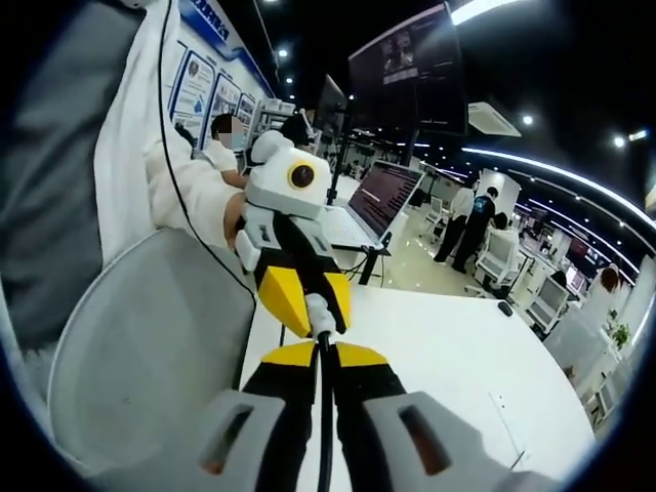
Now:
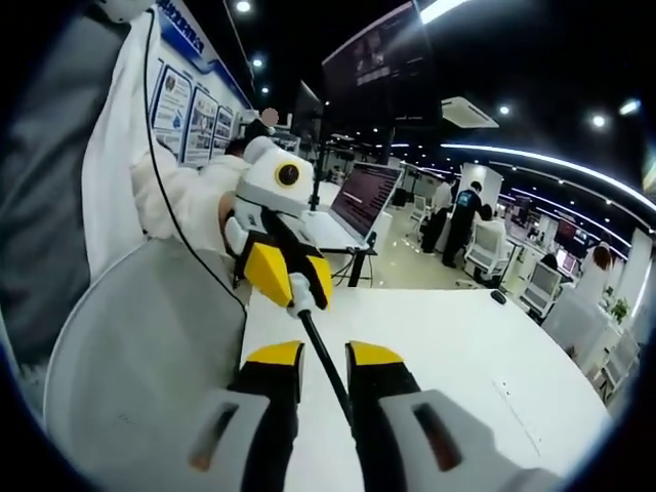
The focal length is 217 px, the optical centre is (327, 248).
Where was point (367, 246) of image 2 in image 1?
[381, 246]
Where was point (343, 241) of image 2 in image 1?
[359, 239]
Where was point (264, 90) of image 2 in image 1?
[289, 80]
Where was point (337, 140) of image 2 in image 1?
[358, 135]
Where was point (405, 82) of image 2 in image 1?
[432, 85]
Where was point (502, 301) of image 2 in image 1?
[508, 313]
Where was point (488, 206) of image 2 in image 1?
[503, 215]
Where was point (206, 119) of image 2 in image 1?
[228, 105]
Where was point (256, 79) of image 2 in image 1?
[281, 69]
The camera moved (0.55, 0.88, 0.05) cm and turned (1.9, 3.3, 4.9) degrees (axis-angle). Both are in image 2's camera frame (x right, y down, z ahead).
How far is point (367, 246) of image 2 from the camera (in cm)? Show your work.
In image 1: (381, 246)
Lens distortion: small
Without the rotation = (381, 246) rotated by (-1.9, -3.3, -4.9) degrees = (368, 249)
Parallax in y = 249 - 246 = 3 px, too small to triangulate
Depth by eye: about 61.4 cm
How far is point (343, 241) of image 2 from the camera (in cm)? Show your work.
In image 1: (359, 239)
Lens distortion: small
Without the rotation = (359, 239) rotated by (-1.9, -3.3, -4.9) degrees = (346, 244)
Parallax in x = 346 - 343 = 3 px, too small to triangulate
Depth by eye: about 62.5 cm
